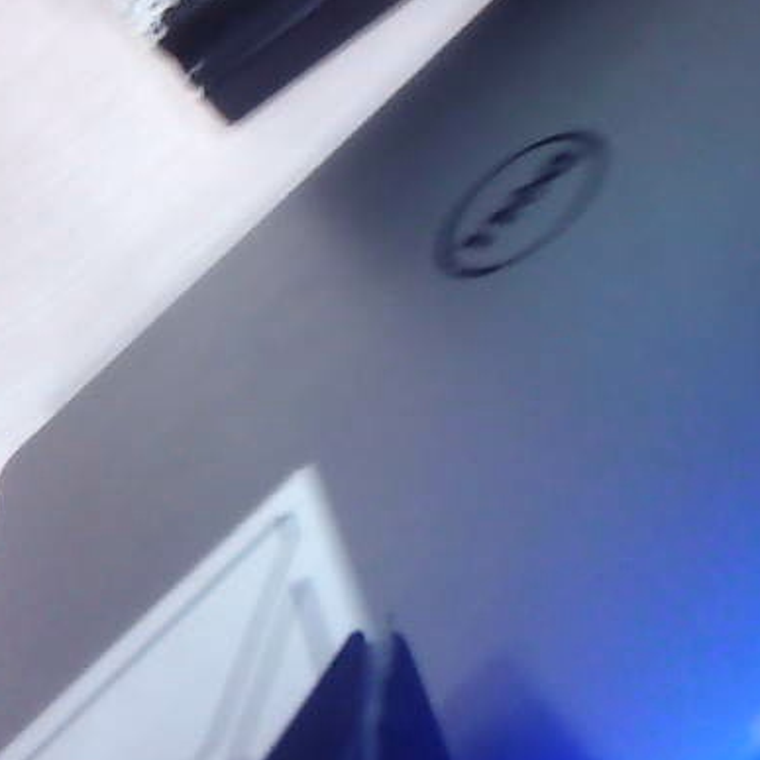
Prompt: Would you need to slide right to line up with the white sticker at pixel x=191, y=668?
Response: No.

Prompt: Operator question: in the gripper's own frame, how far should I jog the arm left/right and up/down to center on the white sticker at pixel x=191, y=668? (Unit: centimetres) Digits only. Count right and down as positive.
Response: [-3.5, 4.3]

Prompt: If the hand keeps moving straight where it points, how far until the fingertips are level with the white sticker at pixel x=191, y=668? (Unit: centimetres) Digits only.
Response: 3.4

